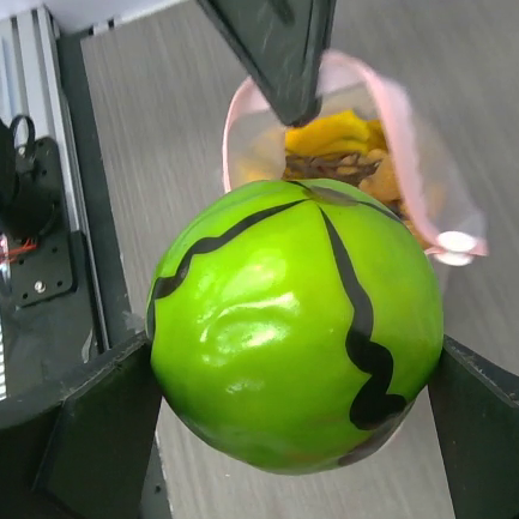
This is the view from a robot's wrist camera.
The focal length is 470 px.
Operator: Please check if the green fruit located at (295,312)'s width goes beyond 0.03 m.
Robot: yes
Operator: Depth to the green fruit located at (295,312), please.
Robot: Approximately 9.7 cm.
